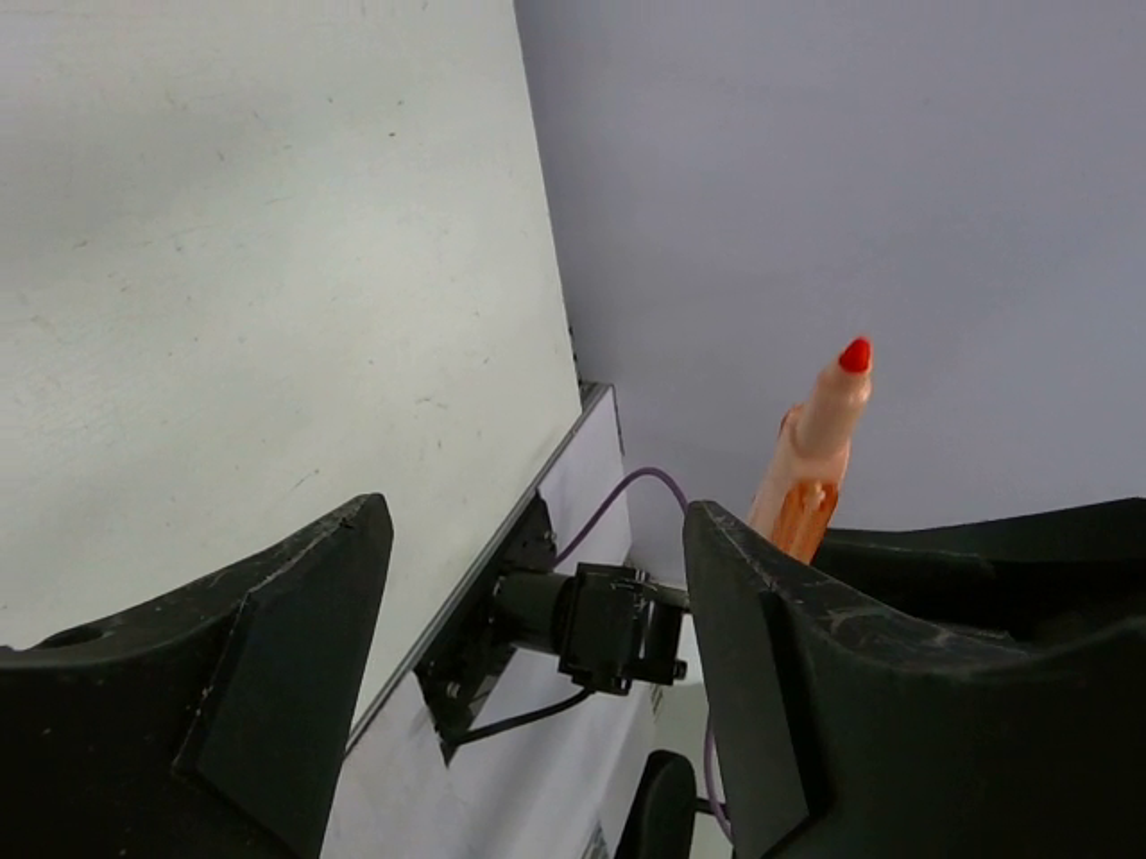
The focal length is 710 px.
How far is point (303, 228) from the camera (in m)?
0.35
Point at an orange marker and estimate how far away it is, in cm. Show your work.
Position in the image: (797, 496)
Endpoints: (781, 431), (848, 455)
Span in pixels = sqrt((848 - 781)^2 + (455 - 431)^2) = 71 px
True span: about 1.5 cm
Distance = focal length * true span / span in pixels = 710 * 1.5 / 71 = 15.0 cm
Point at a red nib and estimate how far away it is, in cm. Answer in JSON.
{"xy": [856, 357], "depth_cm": 13.1}
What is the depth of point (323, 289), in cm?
36.9
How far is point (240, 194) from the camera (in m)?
0.32
